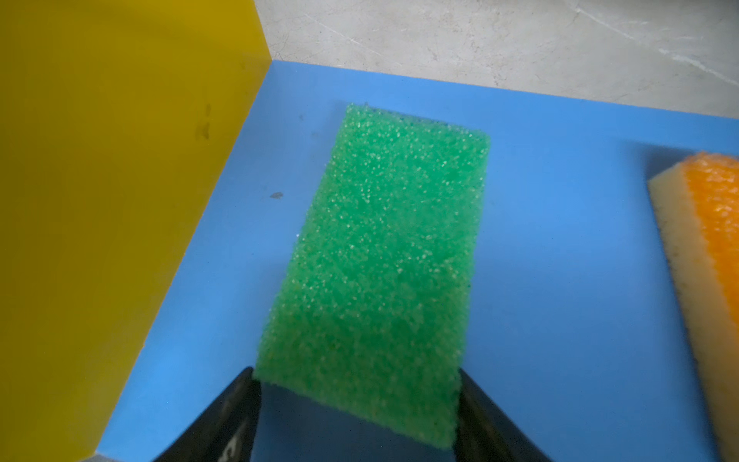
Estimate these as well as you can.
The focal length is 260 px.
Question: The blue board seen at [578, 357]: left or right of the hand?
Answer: right

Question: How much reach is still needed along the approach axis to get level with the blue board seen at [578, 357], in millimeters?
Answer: 7

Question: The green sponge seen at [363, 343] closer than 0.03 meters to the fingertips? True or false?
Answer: True

